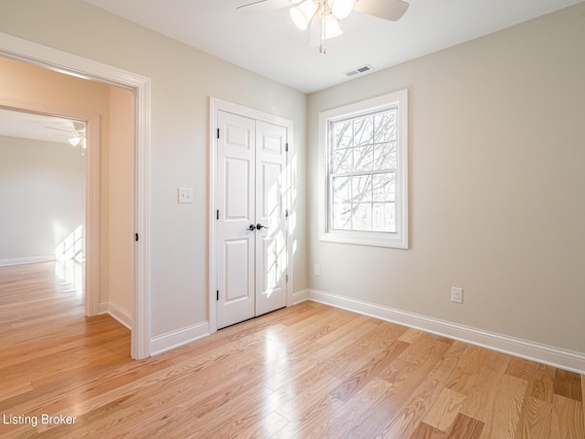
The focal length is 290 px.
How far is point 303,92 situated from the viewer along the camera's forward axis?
3.61 metres

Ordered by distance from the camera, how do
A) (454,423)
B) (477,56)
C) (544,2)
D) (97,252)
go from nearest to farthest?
1. (454,423)
2. (544,2)
3. (477,56)
4. (97,252)

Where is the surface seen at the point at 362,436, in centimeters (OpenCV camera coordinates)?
(36, 111, 151)

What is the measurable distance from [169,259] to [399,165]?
90.7 inches

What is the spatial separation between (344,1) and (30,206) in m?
7.36

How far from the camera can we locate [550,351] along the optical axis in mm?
2184

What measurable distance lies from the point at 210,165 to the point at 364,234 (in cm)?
175

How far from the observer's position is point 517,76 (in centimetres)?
228

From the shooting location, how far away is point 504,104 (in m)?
2.34

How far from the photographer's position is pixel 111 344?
252 cm

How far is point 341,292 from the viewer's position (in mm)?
3421

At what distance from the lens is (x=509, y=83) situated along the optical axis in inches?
91.2

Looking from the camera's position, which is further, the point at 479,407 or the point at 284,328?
the point at 284,328

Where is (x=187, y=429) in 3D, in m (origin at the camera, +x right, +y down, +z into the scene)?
(-0.55, 1.11, 1.55)

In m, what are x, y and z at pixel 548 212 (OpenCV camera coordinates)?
(1.88, -0.05, 2.18)

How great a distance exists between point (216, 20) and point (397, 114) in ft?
6.00

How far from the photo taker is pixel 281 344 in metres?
2.53

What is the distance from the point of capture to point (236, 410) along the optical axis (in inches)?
66.8

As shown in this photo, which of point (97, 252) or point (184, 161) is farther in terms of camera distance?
point (97, 252)

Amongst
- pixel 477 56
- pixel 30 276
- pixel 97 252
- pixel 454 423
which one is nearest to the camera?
pixel 454 423

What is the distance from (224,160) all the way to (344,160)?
4.60ft

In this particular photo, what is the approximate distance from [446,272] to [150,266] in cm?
254

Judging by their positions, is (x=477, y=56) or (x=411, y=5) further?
(x=477, y=56)
